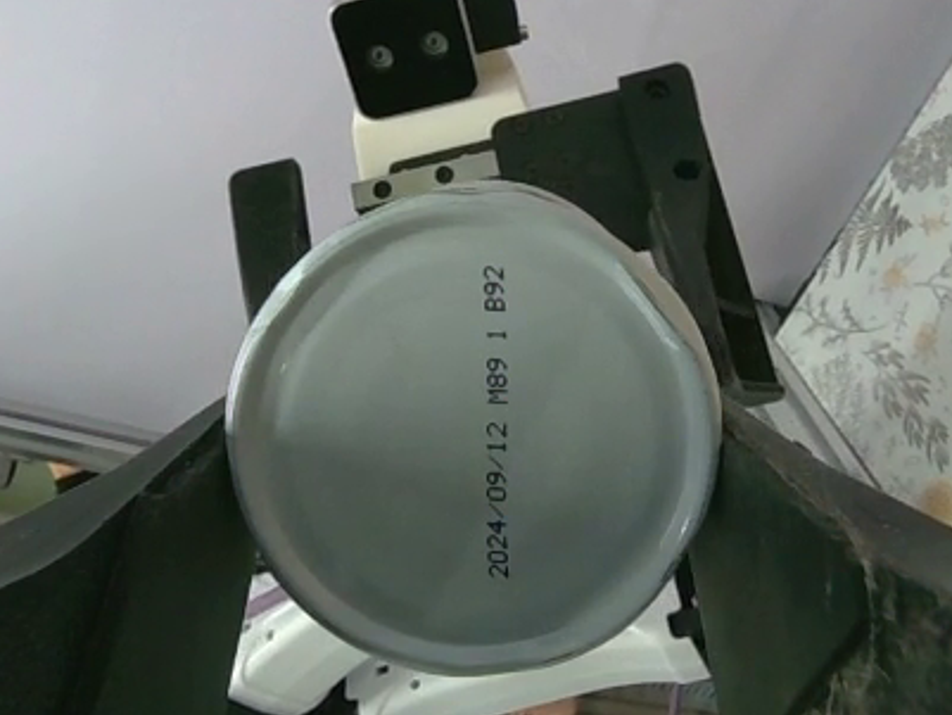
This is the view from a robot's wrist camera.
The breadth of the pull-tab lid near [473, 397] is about 6.2 cm.
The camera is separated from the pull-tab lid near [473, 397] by 12.0 cm.
